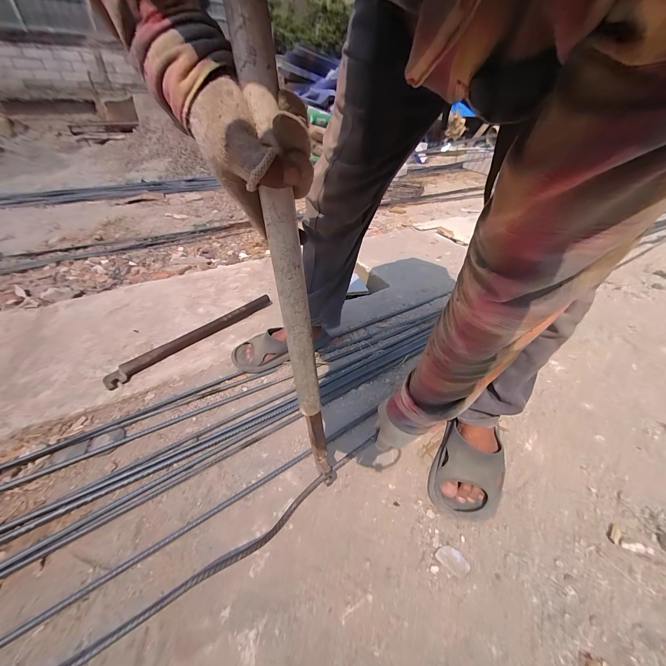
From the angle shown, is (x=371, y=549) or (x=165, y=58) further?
(x=371, y=549)

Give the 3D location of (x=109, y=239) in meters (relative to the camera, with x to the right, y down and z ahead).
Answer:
(-1.070, -0.449, 1.376)

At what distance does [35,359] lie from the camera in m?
0.688

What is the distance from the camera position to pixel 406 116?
1.486ft

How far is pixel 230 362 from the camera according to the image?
2.403ft

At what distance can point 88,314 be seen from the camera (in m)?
0.829

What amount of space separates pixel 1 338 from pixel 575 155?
44.57 inches

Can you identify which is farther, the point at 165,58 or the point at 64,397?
the point at 64,397

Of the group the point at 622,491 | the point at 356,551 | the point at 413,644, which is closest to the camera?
the point at 413,644

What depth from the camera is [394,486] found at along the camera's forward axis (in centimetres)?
49.6

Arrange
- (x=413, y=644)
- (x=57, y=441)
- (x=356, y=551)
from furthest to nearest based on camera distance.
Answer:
(x=57, y=441) → (x=356, y=551) → (x=413, y=644)

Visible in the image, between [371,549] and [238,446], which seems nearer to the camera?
[371,549]

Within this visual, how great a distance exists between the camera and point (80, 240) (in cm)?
133.8

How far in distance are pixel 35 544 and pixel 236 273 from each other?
84.9 cm

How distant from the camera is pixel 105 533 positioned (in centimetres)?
44.2

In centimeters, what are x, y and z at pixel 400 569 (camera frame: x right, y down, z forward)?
(9.6, 33.5, 40.6)

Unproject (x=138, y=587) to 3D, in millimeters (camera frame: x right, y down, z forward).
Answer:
(-263, 344, 387)

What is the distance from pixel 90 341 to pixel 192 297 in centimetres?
28.5

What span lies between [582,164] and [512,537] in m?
0.523

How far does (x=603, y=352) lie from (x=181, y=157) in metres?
2.861

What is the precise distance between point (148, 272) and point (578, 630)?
142.7 centimetres

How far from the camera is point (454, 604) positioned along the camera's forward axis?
0.381 m

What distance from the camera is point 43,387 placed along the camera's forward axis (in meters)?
0.634
